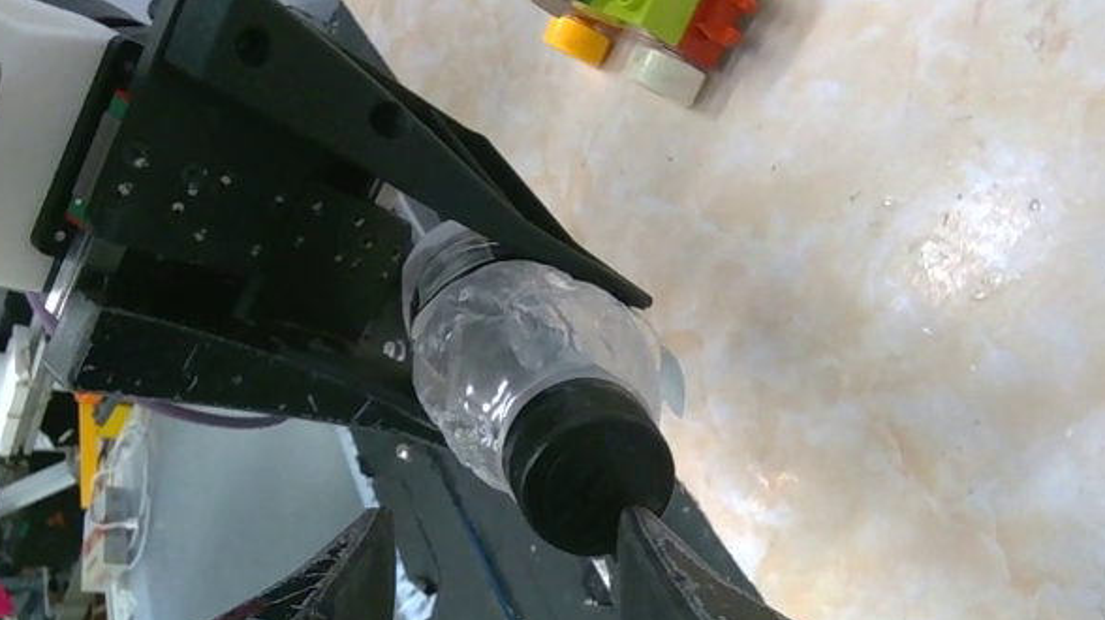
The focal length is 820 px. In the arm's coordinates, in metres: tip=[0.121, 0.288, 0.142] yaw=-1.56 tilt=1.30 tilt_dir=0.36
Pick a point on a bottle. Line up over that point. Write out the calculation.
Bottle: pixel (538, 357)
Where the gripper would land: (866, 561)
Offset right in the picture: about -0.001 m
Offset up in the picture: about 0.033 m
Picture right, in the arm's axes = (cos(yaw), sin(yaw)) = (cos(-1.56), sin(-1.56)) = (0.011, -1.000)
Picture up, in the arm's axes = (-sin(yaw), cos(yaw)) = (1.000, 0.011)
Move = offset right * picture right + offset up * picture up = -0.001 * (0.011, -1.000) + 0.033 * (1.000, 0.011) = (0.033, 0.001) m
New position = tip + move = (0.121, 0.288) + (0.033, 0.001) = (0.154, 0.289) m
Distance to move = sqrt(0.033^2 + 0.001^2) = 0.033 m
Lined up before moving (within 0.02 m)? 0.033 >= 0.02, so no
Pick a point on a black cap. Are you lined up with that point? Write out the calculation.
Black cap: pixel (587, 459)
Where the gripper would land: (866, 561)
Offset right in the picture: about 0.016 m (as if seen from straight overhead; perspective puts the point's pixel left of the landing spot)
Offset up in the picture: about 0.009 m
Picture right, in the arm's axes = (cos(yaw), sin(yaw)) = (cos(-1.56), sin(-1.56)) = (0.011, -1.000)
Picture up, in the arm's axes = (-sin(yaw), cos(yaw)) = (1.000, 0.011)
Move = offset right * picture right + offset up * picture up = 0.016 * (0.011, -1.000) + 0.009 * (1.000, 0.011) = (0.009, -0.016) m
New position = tip + move = (0.121, 0.288) + (0.009, -0.016) = (0.130, 0.272) m
Distance to move = sqrt(0.009^2 + (-0.016)^2) = 0.018 m
Lined up (within 0.02 m)? 0.018 < 0.02, so yes
